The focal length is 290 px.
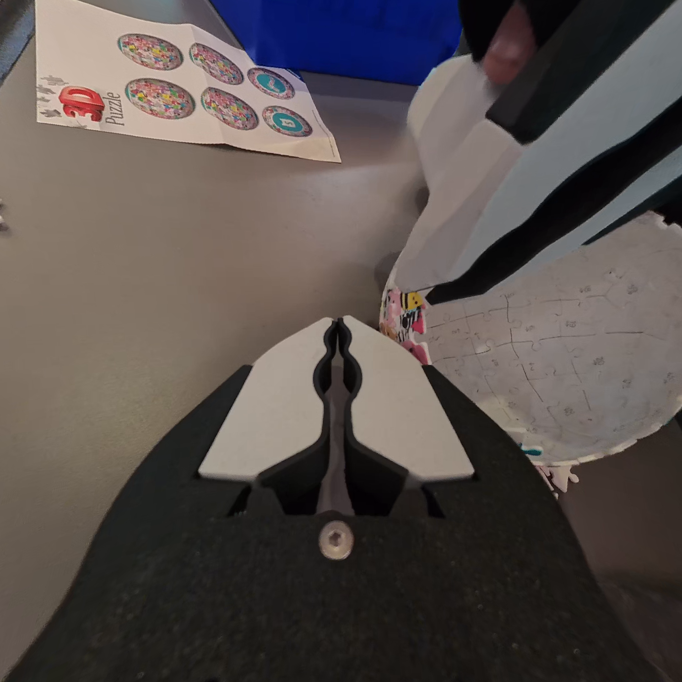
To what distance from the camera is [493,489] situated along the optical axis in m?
0.060

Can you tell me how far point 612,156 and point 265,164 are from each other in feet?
0.732

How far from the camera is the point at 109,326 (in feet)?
0.465

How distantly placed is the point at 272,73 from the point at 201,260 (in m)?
0.250

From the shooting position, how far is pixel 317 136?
0.269 meters

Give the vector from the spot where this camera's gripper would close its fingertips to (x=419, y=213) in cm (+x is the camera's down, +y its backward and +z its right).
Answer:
(-11.7, -14.0, 7.9)

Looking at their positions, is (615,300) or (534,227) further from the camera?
(615,300)

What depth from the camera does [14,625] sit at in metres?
0.095

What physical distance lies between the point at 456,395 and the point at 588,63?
0.074 metres

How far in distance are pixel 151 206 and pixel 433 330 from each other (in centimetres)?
20.0

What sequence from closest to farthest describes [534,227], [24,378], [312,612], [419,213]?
[312,612], [534,227], [24,378], [419,213]

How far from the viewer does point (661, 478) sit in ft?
0.825

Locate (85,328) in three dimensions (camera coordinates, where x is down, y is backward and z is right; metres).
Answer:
(-0.006, -0.138, -0.123)

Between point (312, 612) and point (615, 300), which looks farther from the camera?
point (615, 300)

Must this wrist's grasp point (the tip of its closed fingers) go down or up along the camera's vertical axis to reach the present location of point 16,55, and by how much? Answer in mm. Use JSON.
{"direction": "up", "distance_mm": 176}

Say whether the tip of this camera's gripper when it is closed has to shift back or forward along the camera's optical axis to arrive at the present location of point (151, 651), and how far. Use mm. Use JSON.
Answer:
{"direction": "back", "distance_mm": 105}

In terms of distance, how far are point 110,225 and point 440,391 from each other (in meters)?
0.196

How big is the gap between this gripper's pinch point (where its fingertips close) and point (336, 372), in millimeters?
45

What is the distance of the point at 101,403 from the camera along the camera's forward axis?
0.128 meters

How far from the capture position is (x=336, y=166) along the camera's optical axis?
265mm

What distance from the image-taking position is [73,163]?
6.69 inches

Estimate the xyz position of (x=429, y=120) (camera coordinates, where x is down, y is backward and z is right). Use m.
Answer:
(-0.071, -0.092, 0.028)

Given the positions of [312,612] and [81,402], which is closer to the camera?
[312,612]

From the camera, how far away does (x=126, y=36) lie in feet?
0.759

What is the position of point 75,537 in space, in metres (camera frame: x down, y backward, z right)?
(0.074, -0.108, -0.100)

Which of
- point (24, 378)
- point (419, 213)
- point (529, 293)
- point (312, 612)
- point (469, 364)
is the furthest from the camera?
point (419, 213)

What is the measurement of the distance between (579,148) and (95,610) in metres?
0.129
